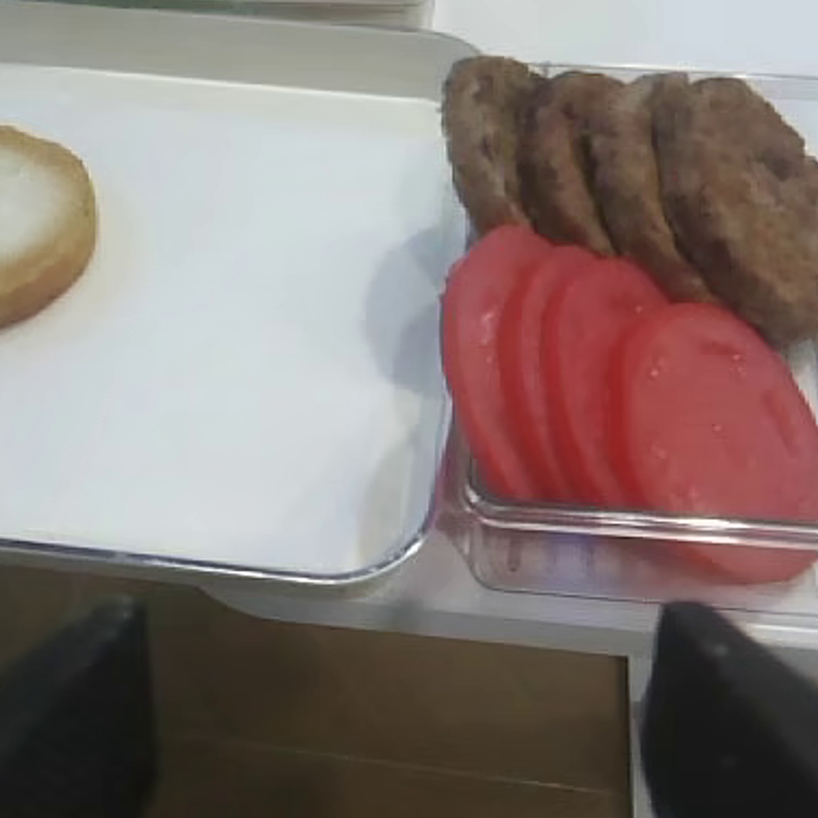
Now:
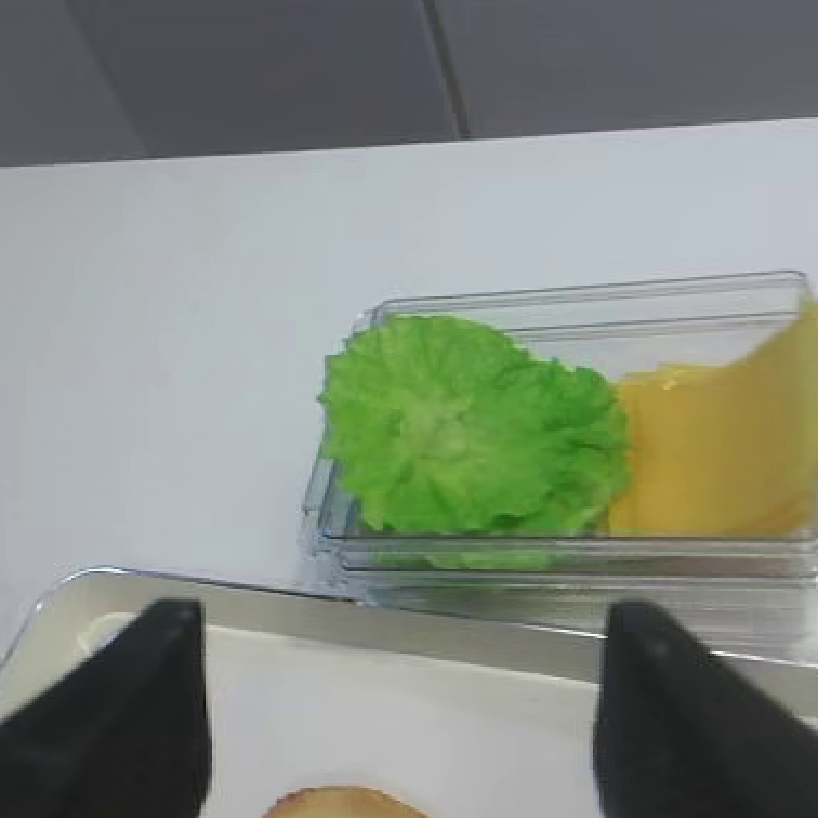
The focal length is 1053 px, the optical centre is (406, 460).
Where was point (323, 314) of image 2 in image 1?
out of view
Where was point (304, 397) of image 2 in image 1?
out of view
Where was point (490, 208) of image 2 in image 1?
out of view
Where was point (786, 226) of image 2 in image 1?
out of view
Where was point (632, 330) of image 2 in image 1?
out of view
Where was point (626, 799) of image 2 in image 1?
on the gripper
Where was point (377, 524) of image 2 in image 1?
out of view
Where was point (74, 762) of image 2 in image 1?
on the gripper
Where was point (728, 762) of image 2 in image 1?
on the gripper
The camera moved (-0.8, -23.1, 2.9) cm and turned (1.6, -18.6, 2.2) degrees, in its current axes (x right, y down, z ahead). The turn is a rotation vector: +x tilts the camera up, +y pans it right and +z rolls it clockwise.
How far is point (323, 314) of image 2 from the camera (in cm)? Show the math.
Match in image 1: out of view, so can't triangulate
Estimated depth ≈ 60.1 cm
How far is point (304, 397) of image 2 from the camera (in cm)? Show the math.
Match in image 1: out of view, so can't triangulate
Estimated depth ≈ 56.3 cm
